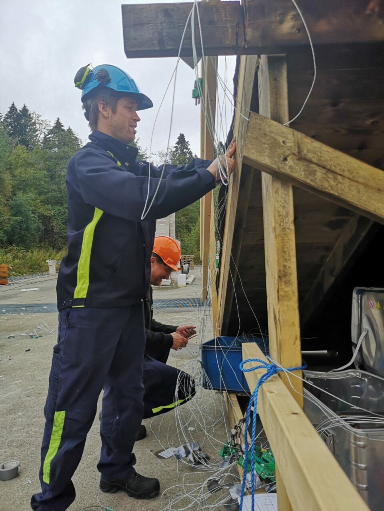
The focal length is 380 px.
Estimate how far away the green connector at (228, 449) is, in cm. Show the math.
Edge pixels: (226, 442), (226, 457)
True size ≈ 8.9 cm
Size in pixels = 457 - 442 = 15 px
Depth = focal length * true size / size in pixels = 380 * 8.9 / 15 = 225.5 cm
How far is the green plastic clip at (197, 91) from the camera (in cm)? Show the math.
Edge pixels: (199, 77), (195, 105)
True size ≈ 13.7 cm
Size in pixels = sqrt((199 - 195)^2 + (105 - 77)^2) = 28 px
Depth = focal length * true size / size in pixels = 380 * 13.7 / 28 = 185.9 cm
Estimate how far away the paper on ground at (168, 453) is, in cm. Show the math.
Edge pixels: (159, 456), (176, 448)
True size ≈ 12.0 cm
Size in pixels = sqrt((176 - 159)^2 + (456 - 448)^2) = 19 px
Depth = focal length * true size / size in pixels = 380 * 12.0 / 19 = 240.0 cm
